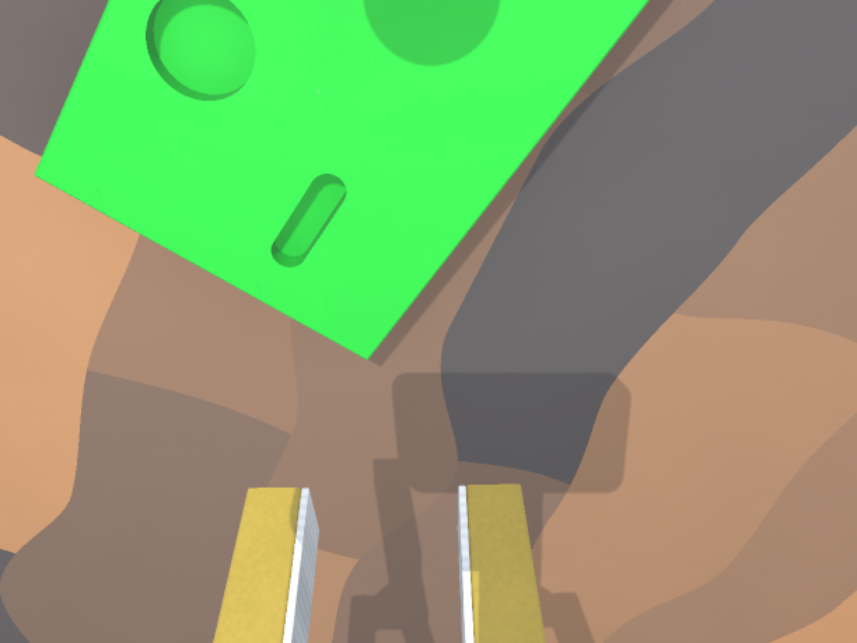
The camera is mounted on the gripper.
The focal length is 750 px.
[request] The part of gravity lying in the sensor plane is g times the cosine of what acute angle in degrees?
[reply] 59
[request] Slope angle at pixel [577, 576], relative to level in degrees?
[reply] 0
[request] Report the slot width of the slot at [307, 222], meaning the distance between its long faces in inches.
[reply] 0.3
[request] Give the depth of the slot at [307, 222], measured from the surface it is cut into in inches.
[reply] 0.2
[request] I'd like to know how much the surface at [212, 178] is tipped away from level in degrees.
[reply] 0
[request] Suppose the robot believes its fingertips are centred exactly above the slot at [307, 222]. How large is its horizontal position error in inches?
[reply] 1.0
